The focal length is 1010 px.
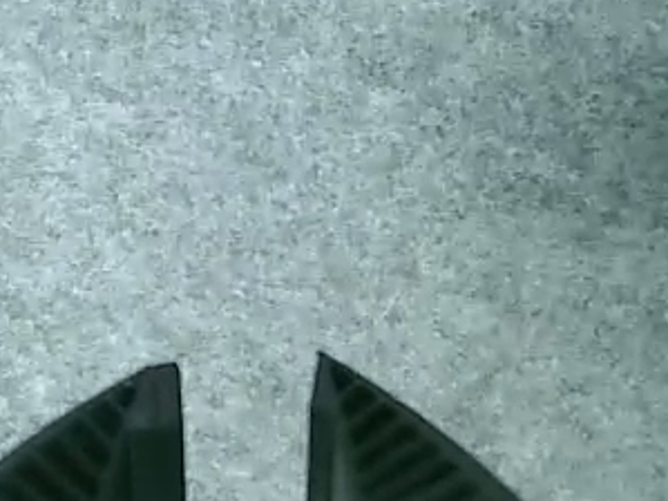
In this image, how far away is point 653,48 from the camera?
245 mm

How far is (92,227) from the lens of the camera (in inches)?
10.10

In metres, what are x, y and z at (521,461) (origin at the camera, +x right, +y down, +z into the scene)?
(0.046, 0.052, 0.257)

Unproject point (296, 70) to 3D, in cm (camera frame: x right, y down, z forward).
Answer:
(-0.9, -4.5, 24.9)

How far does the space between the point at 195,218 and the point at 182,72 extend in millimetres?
37

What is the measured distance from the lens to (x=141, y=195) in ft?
0.836

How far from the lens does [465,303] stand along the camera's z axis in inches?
9.98

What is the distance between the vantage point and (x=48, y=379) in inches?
10.32

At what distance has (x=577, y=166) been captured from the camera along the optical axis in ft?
0.815

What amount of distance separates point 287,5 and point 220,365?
3.65 inches

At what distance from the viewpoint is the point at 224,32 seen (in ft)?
0.816

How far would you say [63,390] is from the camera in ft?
0.861

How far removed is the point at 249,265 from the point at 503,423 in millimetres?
74

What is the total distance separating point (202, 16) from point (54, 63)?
40mm

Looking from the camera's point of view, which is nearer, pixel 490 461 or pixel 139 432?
pixel 139 432

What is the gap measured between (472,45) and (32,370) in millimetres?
140

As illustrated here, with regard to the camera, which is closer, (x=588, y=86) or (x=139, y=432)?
(x=139, y=432)

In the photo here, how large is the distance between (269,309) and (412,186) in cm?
4.8

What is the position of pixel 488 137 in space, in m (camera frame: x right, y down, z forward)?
(0.037, -0.027, 0.249)

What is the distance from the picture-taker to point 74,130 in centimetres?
25.4
